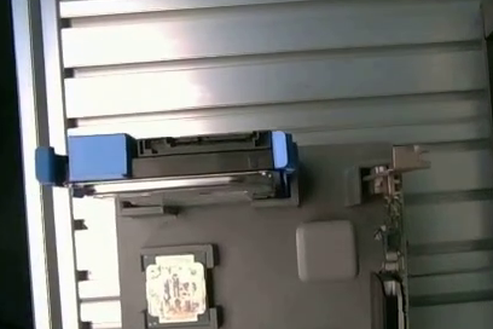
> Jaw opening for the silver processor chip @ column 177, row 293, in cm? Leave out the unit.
4.4
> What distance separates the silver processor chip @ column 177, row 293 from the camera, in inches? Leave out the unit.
13.7
